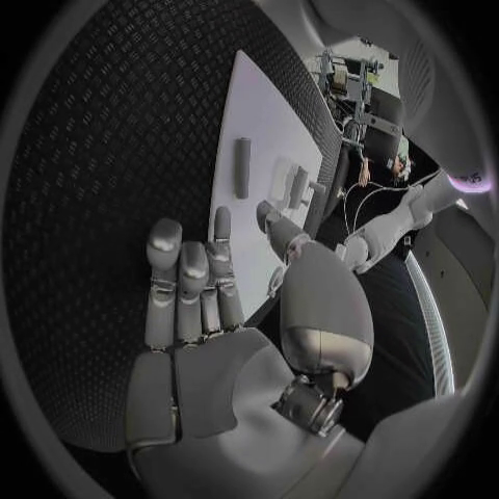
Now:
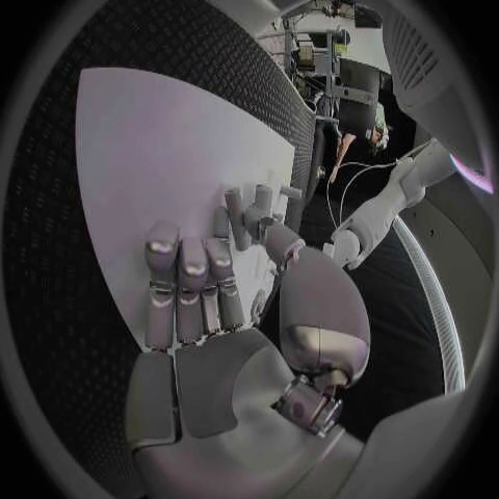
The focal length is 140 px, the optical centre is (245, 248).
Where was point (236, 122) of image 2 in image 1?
[291, 121]
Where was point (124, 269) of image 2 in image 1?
[224, 169]
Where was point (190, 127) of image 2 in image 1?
[271, 113]
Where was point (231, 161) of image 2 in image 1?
[285, 144]
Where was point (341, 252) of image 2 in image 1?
[351, 256]
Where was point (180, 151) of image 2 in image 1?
[265, 123]
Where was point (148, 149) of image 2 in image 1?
[253, 112]
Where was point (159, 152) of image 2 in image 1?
[257, 117]
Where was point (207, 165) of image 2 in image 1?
[274, 139]
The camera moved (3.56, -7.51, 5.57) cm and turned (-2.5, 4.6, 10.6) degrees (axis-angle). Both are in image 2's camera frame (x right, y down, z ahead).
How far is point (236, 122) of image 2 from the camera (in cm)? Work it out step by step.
Match in image 1: (291, 121)
Lens distortion: too large to triangulate
Depth by eye ≈ 12.2 cm
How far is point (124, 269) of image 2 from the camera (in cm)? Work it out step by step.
Match in image 1: (224, 169)
Lens distortion: too large to triangulate
Depth by eye ≈ 7.1 cm
